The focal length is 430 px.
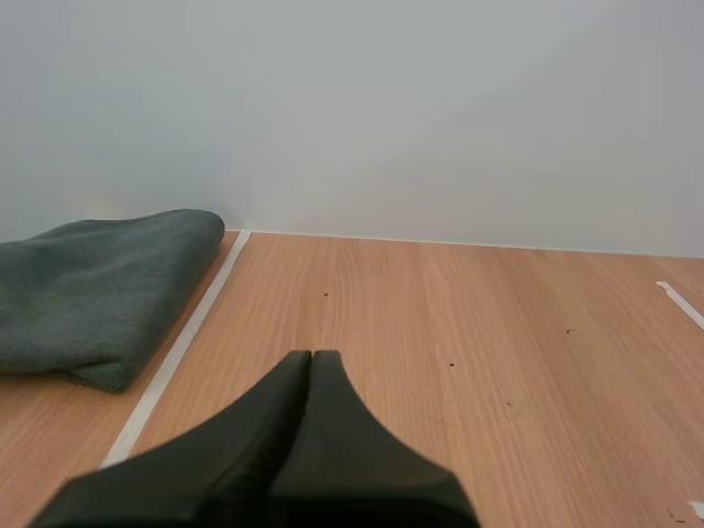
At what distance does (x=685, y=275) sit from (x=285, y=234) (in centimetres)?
43.7

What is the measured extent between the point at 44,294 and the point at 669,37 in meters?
0.57

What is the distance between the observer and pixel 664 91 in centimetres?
39.7

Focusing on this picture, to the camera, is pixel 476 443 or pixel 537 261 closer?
pixel 476 443

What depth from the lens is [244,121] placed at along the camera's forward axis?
0.43 m

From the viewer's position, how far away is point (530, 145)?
429 millimetres

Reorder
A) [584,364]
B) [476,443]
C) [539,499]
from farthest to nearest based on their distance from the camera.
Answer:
[584,364] > [476,443] > [539,499]

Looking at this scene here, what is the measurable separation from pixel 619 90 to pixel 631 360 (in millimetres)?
250

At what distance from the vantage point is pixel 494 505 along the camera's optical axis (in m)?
0.23

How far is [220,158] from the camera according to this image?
452 millimetres

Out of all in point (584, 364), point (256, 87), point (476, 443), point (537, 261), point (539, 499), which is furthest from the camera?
point (537, 261)

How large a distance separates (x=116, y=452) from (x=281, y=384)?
8.41 inches

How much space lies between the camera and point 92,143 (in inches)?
17.64

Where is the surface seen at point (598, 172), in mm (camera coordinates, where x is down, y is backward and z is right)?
(-93, -441, 249)

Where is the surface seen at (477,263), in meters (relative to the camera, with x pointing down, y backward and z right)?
(0.002, -0.455, 0.126)

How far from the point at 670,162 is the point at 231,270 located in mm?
457

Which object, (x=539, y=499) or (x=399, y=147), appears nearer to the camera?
(x=539, y=499)

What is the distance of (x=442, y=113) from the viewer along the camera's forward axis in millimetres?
417

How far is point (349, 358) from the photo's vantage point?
323mm

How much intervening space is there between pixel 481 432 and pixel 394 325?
11.7 centimetres

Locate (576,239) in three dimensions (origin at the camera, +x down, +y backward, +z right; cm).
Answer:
(-2.5, -48.2, 24.6)

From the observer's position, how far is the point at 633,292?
42.0 centimetres

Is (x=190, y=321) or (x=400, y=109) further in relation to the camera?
(x=400, y=109)
